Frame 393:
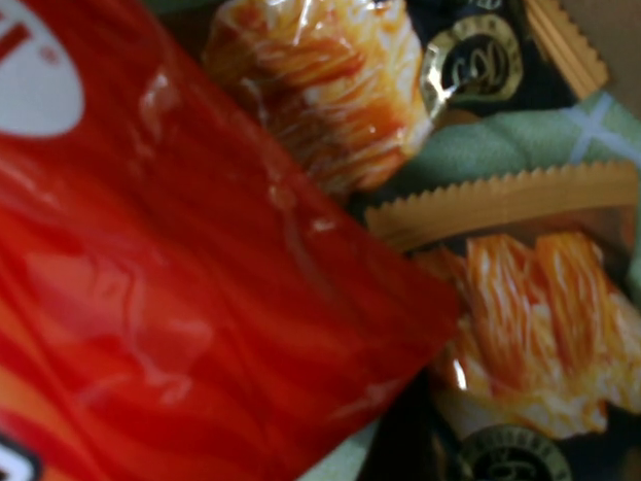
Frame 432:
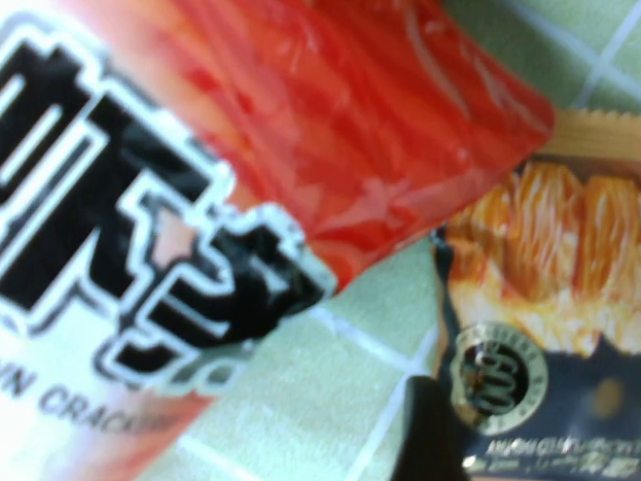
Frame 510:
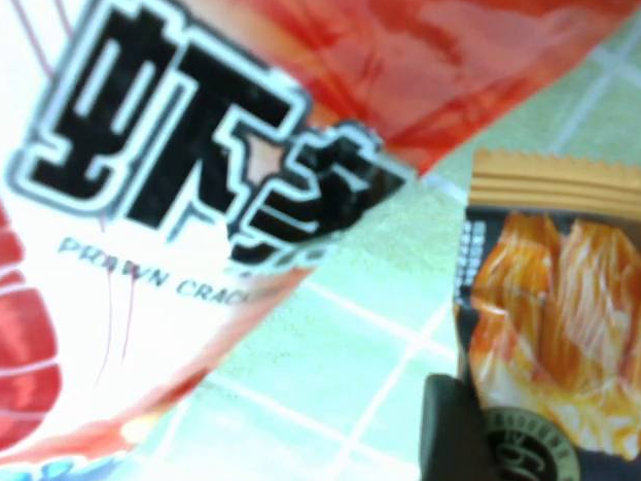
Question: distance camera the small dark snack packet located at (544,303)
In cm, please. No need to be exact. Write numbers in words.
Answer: Ten centimetres

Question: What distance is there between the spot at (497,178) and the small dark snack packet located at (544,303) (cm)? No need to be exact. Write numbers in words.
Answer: Two centimetres

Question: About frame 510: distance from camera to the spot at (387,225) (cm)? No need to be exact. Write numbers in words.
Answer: Sixteen centimetres

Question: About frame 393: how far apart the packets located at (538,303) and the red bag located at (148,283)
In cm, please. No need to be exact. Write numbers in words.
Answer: Seven centimetres

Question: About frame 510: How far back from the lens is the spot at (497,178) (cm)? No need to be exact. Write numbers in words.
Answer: Eleven centimetres

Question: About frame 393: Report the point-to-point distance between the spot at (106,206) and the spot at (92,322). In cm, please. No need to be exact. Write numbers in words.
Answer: One centimetre

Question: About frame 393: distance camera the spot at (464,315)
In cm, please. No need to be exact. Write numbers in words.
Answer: Eleven centimetres

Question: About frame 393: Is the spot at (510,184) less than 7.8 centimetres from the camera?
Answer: No

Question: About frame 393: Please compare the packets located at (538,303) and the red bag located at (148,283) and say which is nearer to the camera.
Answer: The red bag

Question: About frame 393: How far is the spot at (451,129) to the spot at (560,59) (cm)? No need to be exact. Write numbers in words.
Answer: Three centimetres

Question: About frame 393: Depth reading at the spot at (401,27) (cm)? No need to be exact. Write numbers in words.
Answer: Eleven centimetres

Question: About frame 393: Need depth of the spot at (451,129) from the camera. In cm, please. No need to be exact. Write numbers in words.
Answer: Thirteen centimetres

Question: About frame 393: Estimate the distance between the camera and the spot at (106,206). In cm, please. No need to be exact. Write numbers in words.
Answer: Six centimetres

